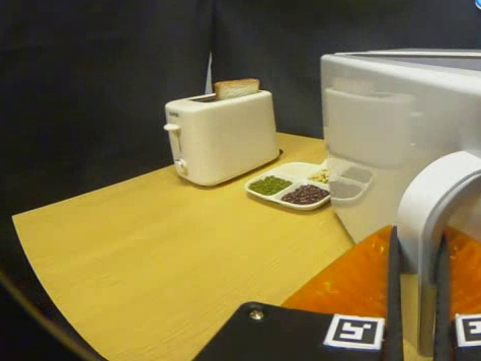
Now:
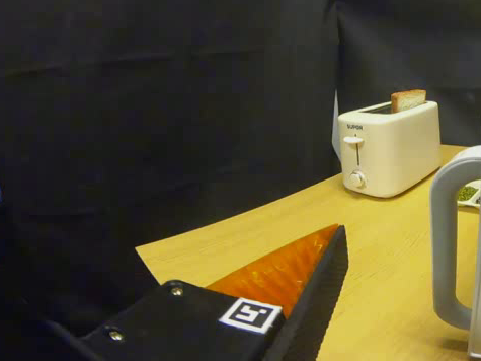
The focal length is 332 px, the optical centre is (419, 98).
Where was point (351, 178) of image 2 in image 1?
[177, 165]
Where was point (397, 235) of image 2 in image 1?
[196, 223]
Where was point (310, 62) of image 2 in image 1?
[180, 49]
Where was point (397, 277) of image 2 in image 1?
[175, 260]
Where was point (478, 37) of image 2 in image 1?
[331, 25]
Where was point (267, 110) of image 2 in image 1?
[137, 96]
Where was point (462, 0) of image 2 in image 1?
out of view
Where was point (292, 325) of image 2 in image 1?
on the gripper
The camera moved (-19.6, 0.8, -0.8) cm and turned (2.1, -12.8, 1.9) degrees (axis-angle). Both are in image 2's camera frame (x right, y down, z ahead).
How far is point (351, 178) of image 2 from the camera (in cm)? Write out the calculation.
Same point in image 1: (177, 165)
Lens distortion: too large to triangulate
Estimated depth ~ 57.0 cm
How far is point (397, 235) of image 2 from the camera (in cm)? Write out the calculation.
Same point in image 1: (196, 223)
Lens distortion: too large to triangulate
Estimated depth ~ 43.3 cm
